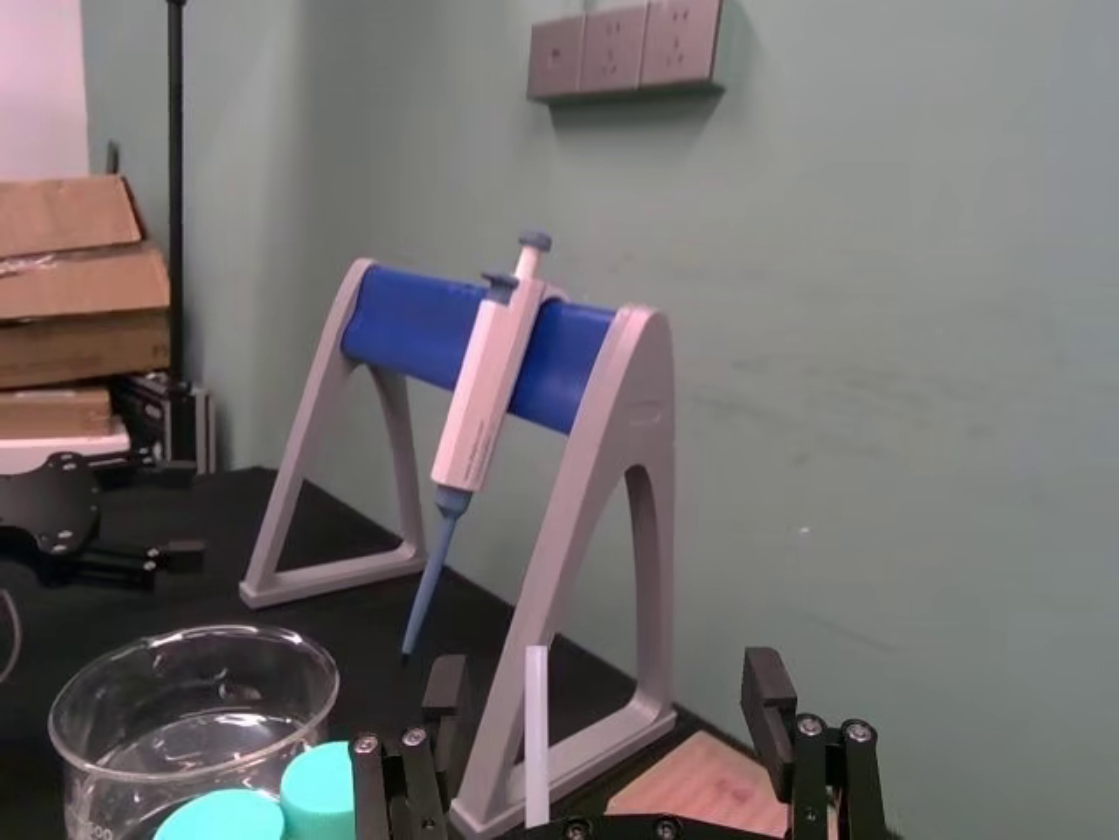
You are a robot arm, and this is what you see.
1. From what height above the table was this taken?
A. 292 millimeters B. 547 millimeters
A
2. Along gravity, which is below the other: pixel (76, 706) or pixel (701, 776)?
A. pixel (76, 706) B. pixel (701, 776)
B
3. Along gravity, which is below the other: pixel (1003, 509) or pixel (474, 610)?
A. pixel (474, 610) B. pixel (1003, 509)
A
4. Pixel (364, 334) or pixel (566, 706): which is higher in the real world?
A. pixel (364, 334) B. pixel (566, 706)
A
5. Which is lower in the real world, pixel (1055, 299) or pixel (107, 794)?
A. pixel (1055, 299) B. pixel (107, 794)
B
